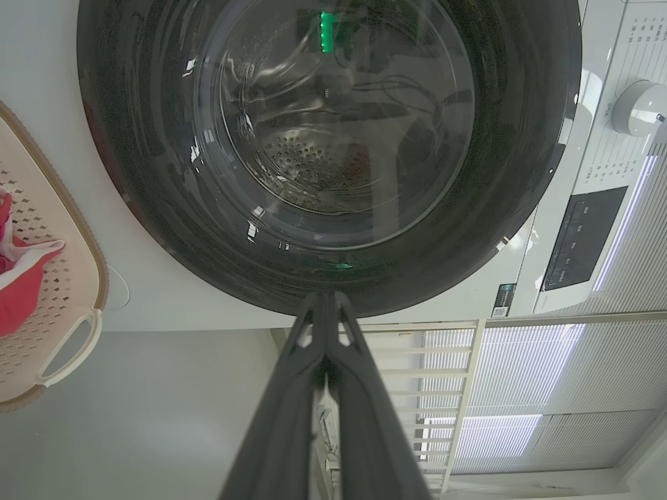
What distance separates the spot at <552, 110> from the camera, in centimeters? 32.5
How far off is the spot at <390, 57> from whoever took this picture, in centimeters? 35.8
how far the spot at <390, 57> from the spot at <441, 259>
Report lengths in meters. 0.243
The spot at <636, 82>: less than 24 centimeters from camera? no
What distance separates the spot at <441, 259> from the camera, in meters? 0.436
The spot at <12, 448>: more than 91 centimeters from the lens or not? no
